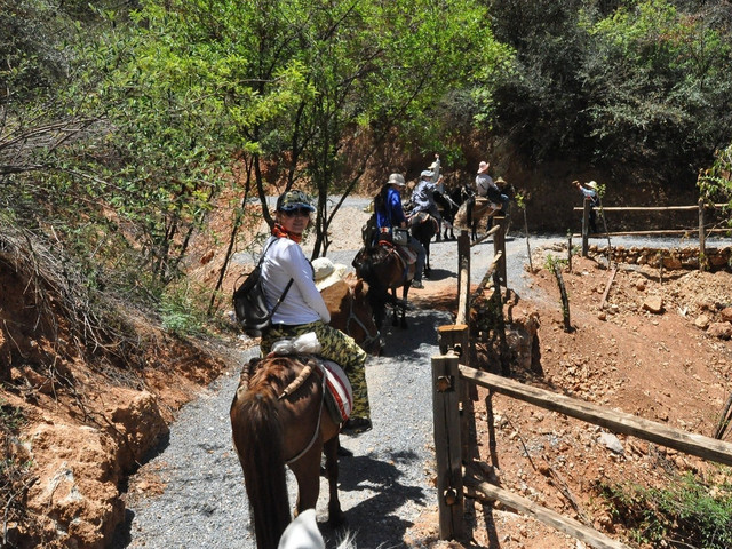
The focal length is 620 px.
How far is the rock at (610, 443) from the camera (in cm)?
778.5
